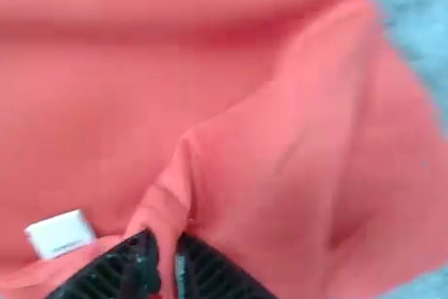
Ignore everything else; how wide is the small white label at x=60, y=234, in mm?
roughly 14mm
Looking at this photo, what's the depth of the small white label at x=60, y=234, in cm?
roughly 15.7cm
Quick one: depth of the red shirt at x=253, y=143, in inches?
roughly 5.8in
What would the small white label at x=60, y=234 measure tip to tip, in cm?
roughly 2.2cm
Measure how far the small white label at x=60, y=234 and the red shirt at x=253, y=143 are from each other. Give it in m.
roughly 0.075m
